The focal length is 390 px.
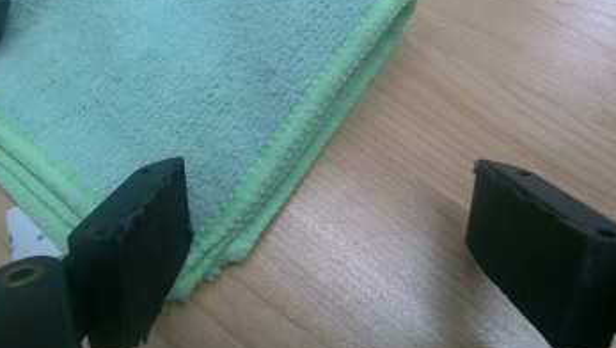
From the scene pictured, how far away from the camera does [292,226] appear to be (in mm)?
109

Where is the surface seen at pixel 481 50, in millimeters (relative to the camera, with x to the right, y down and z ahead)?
(62, -44, 138)

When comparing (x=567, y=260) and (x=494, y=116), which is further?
(x=494, y=116)

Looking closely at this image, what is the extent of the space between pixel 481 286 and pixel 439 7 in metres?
0.103

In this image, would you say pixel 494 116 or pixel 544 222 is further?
pixel 494 116

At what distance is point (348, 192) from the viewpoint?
114 mm

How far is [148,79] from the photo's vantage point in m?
0.104

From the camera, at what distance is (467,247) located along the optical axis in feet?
0.353

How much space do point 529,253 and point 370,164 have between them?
0.173 ft

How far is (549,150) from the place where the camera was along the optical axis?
12.1 centimetres

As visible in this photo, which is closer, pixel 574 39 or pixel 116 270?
pixel 116 270

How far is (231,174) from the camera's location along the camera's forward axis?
95 millimetres

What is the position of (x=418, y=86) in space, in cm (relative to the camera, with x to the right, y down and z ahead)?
(3.7, -3.0, 13.1)

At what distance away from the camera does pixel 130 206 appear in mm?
68

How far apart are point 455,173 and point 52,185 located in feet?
0.364

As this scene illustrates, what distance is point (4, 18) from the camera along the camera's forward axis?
0.115 meters

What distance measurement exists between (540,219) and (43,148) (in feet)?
0.385

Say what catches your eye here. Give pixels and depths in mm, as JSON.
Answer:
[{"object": "white label", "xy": [27, 231], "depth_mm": 100}, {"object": "cloth", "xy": [187, 54], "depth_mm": 106}]
